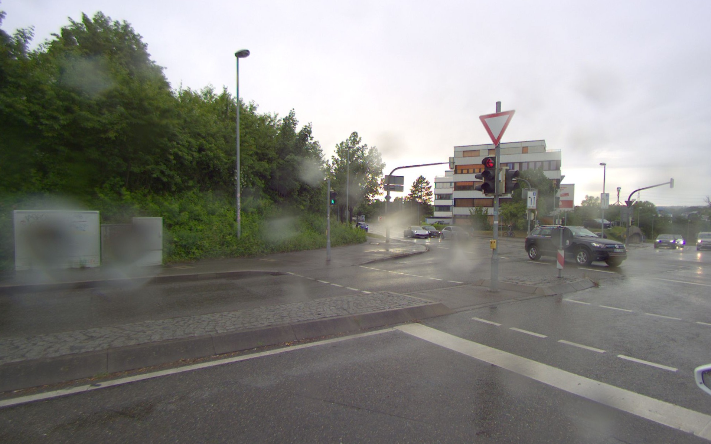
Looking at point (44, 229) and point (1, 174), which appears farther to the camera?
point (1, 174)

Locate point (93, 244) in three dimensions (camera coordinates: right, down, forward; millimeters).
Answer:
(-7488, 609, 10485)

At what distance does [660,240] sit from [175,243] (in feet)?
155

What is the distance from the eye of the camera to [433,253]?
1857cm

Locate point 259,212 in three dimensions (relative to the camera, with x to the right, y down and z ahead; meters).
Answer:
(-5.02, -0.47, 19.20)

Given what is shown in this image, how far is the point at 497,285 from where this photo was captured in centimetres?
880

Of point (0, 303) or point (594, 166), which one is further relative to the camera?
point (594, 166)

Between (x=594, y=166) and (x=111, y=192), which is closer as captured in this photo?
(x=111, y=192)

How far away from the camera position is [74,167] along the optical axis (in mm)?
12827

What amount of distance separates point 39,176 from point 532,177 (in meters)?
61.0

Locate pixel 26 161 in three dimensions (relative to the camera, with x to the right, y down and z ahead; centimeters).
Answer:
(-1108, -197, 1243)

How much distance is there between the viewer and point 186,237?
12.9 metres

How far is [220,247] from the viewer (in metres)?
14.1

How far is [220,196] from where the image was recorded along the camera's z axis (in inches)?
730

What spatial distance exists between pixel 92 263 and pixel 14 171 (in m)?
4.91

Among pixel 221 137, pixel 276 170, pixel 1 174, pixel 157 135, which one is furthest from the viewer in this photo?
pixel 276 170

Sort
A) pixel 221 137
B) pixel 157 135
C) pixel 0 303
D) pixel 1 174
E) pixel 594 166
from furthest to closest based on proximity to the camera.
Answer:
1. pixel 594 166
2. pixel 221 137
3. pixel 157 135
4. pixel 1 174
5. pixel 0 303

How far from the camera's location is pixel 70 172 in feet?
42.1

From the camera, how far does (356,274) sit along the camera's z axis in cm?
1089

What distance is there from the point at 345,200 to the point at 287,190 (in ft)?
78.6

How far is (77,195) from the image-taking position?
12775 mm

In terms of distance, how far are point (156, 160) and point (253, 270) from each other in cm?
688

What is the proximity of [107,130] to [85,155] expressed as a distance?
1.29m
